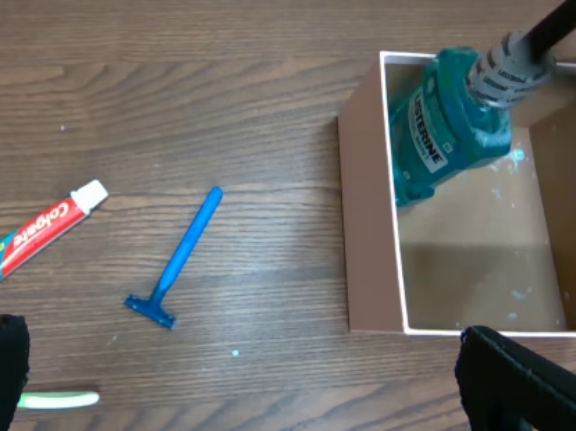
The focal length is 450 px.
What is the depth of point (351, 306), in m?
0.35
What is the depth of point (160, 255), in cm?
35.9
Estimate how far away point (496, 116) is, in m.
0.26
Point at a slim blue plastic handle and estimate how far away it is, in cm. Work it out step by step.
Location: (206, 210)
Edges: (154, 302), (219, 188)
Size in the image = √((219 − 154)² + (302 − 188)²) = 131 px
Actual size ≈ 10.1 cm
Depth = focal length × actual size / size in the image = 450 × 10.1 / 131 = 34.7 cm
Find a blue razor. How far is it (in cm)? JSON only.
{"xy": [148, 306], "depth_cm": 33.9}
